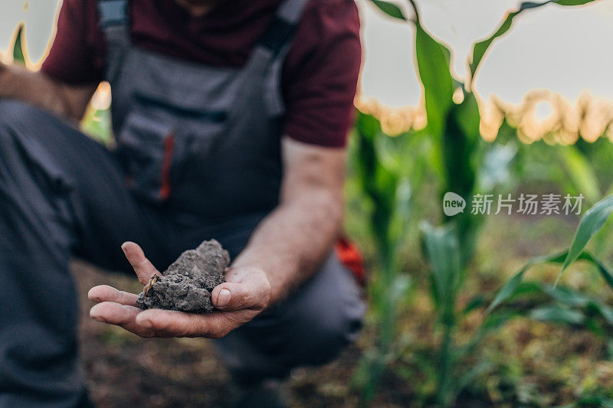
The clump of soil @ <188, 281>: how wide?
Around 2.3 inches.
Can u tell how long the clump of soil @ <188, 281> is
Around 3.9 inches.
